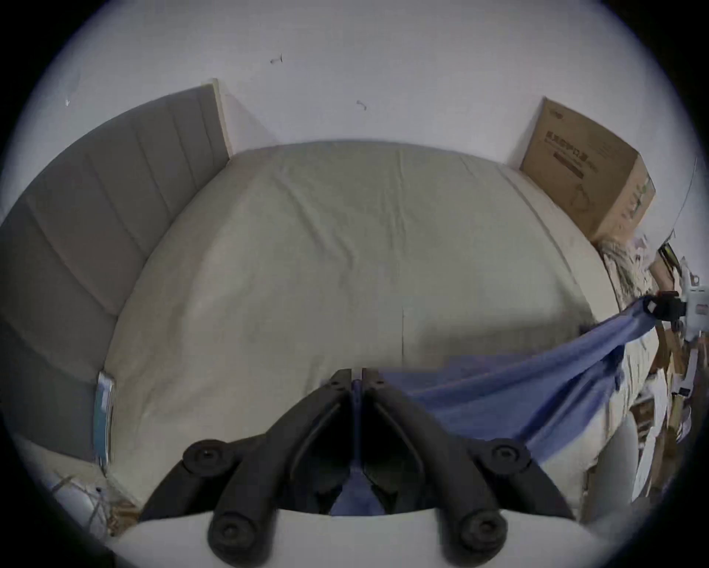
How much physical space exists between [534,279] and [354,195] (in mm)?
435

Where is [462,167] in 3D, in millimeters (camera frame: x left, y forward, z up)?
(-411, 654, 449)

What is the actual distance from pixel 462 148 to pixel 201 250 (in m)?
1.119

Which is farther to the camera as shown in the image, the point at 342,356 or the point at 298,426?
the point at 342,356

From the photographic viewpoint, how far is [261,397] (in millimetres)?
205

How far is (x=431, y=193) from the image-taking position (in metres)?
0.488

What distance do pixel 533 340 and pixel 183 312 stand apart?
56.5 centimetres

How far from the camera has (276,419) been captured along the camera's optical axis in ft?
0.627

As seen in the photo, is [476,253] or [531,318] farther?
[476,253]

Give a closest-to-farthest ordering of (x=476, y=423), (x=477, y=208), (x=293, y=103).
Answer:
(x=476, y=423)
(x=477, y=208)
(x=293, y=103)

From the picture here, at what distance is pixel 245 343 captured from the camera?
0.800ft

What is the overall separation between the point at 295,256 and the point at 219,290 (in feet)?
0.454

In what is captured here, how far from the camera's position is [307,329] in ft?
0.854

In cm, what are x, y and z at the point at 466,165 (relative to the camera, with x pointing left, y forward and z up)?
(-44.6, 67.4, 47.7)

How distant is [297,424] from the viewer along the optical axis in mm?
62

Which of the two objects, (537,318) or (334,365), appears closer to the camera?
(334,365)

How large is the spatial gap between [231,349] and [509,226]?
0.634 metres

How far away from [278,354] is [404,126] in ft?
3.179

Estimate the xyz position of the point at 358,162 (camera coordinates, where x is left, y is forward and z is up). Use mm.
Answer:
(-12, 591, 387)

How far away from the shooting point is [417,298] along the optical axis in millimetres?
293

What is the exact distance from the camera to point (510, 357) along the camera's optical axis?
236mm

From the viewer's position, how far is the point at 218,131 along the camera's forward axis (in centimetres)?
55.6

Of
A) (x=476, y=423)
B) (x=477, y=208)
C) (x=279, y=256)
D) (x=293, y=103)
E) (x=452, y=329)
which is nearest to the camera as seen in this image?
(x=476, y=423)
